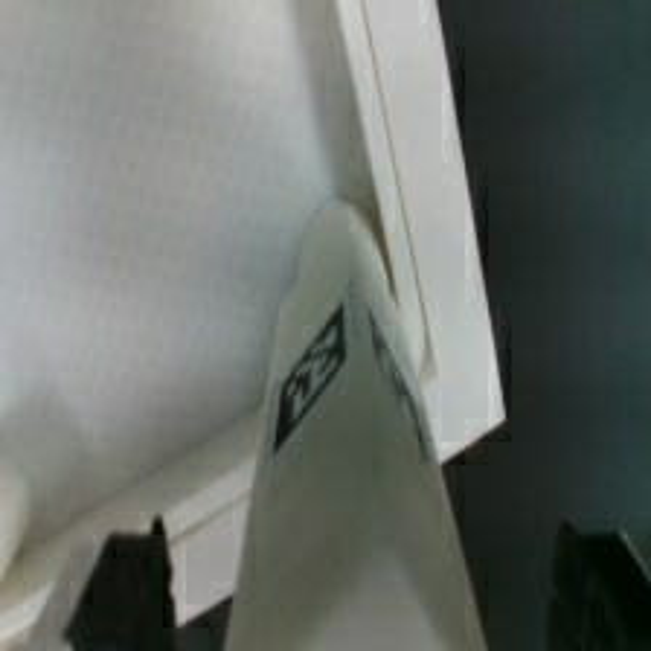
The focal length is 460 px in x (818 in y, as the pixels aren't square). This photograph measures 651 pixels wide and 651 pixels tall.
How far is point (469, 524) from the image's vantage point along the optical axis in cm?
21.4

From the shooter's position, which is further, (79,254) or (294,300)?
(79,254)

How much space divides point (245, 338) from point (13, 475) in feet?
0.349

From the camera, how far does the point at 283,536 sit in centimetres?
7.2

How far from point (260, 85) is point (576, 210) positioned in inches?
5.02

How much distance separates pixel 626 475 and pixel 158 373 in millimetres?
210

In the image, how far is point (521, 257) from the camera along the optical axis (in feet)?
0.614

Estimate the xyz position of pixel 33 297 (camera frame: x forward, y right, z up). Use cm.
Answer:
(18.6, -12.0, 0.5)

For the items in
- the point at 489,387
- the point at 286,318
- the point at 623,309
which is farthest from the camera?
the point at 623,309

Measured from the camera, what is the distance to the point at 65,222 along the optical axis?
0.180 meters

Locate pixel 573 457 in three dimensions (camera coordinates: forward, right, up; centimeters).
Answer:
(20.8, 11.0, -3.5)

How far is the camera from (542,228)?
0.185m

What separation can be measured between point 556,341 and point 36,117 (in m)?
0.212

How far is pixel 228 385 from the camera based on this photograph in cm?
19.5

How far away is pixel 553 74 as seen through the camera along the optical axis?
0.173 meters

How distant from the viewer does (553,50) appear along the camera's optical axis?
0.562ft

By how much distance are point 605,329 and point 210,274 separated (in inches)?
6.52

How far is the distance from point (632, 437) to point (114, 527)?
0.227m

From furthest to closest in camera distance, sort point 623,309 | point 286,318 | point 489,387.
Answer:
point 623,309 → point 489,387 → point 286,318

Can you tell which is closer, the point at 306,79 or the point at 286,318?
the point at 286,318

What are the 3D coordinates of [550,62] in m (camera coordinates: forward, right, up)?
(0.172, 0.082, 0.054)

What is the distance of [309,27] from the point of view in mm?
167
